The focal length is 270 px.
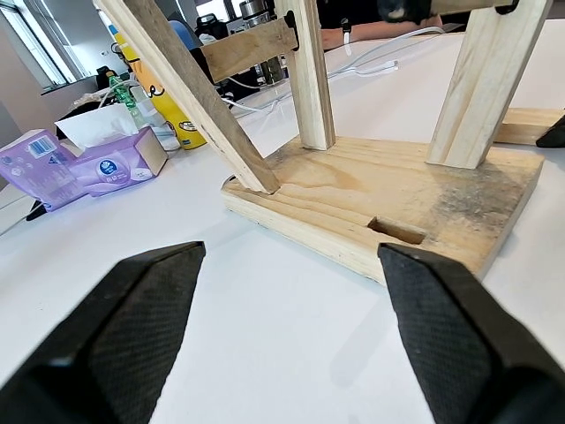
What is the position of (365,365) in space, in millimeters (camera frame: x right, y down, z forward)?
(39, 67, 135)

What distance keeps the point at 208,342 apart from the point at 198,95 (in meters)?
0.17

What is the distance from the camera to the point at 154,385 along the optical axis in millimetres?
67

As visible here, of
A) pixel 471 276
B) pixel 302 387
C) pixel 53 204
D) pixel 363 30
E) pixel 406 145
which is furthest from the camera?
pixel 363 30

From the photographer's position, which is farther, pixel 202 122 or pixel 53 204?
pixel 53 204

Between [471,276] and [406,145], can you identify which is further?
[406,145]

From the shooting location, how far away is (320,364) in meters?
0.14

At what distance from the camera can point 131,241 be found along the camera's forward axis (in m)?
0.30

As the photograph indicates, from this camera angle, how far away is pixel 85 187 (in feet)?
1.46

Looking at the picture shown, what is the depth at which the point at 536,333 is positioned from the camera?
4.91 inches

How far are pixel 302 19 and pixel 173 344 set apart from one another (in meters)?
0.25

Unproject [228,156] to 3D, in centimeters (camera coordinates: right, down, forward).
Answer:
(-5.0, -6.2, 22.3)

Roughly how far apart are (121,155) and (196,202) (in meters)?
0.19

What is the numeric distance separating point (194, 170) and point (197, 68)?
0.829ft

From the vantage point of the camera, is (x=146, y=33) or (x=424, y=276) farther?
(x=146, y=33)

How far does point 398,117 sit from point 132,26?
11.90 inches

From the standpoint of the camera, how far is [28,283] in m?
0.30

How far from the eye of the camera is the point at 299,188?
0.770 ft

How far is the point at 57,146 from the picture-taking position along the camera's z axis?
43.8 cm

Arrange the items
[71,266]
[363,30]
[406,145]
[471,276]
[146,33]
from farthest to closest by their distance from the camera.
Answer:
[363,30], [71,266], [406,145], [146,33], [471,276]

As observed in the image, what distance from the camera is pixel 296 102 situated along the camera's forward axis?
26.5 centimetres

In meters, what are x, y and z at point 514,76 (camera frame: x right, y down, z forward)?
(0.129, -0.089, 0.151)

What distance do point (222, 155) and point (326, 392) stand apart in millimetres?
187
